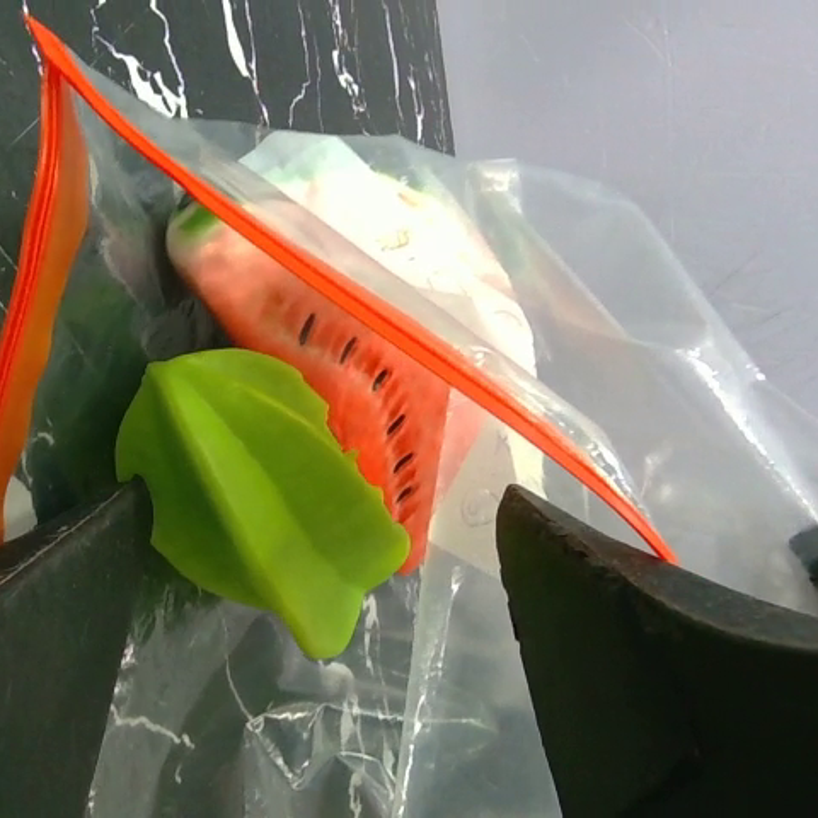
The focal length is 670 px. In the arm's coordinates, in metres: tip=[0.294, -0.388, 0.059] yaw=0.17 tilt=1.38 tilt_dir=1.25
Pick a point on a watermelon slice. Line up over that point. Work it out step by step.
Watermelon slice: at (389, 408)
Where the gripper would land: (317, 498)
Gap right in the image ≈ -0.001 m
Gap up in the image ≈ 0.019 m
Image right, in the arm's axes = (cos(yaw), sin(yaw)) = (cos(0.17), sin(0.17)) = (0.986, 0.169)
Image up, in the arm's axes = (-sin(yaw), cos(yaw)) = (-0.169, 0.986)
Move = gap right · image right + gap up · image up = -0.001 · (0.986, 0.169) + 0.019 · (-0.169, 0.986) = (-0.004, 0.019) m
New position = tip + move = (0.294, -0.388) + (-0.004, 0.019) = (0.290, -0.369) m
Distance to move = √((-0.004)² + 0.019²) = 0.019 m
Lined up already (within 0.02 m)? 0.019 < 0.02, so yes
